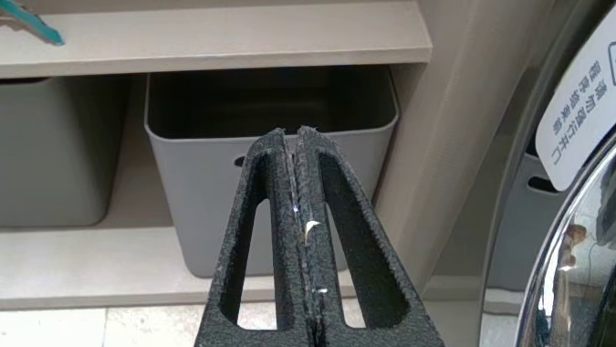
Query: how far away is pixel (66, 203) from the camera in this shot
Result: 30.4 inches
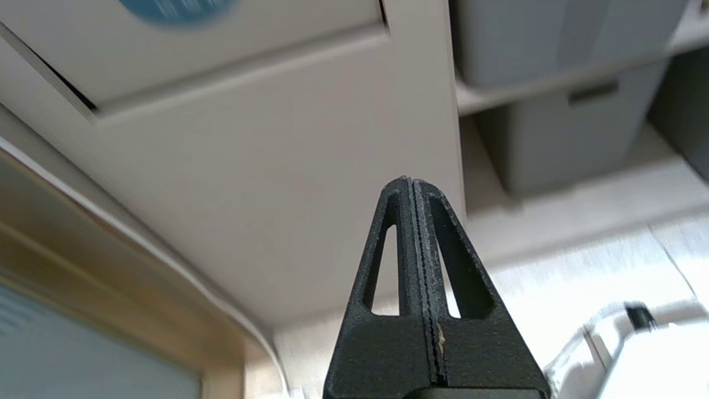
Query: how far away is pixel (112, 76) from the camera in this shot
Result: 14.6 inches
